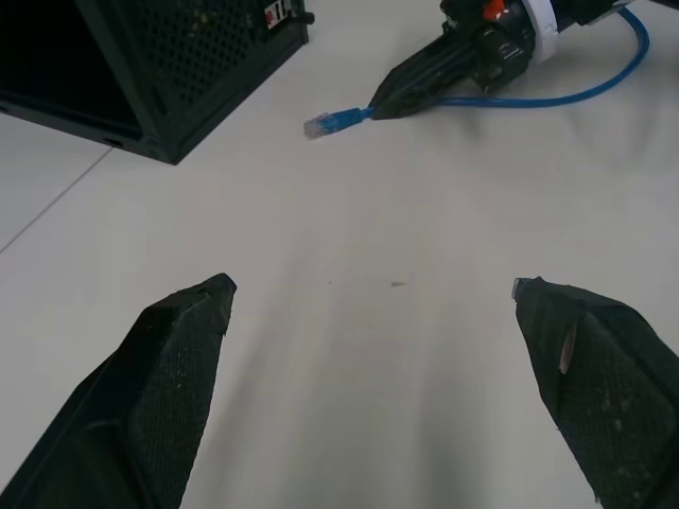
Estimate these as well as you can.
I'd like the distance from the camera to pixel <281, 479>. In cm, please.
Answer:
Approximately 15.5 centimeters
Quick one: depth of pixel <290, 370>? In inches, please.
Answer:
Approximately 7.2 inches
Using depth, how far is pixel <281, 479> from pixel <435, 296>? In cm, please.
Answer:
Approximately 10.2 centimeters
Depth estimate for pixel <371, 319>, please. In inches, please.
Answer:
Approximately 7.6 inches
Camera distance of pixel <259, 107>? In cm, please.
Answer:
Approximately 31.4 centimeters
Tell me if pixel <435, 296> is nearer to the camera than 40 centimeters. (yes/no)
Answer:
Yes
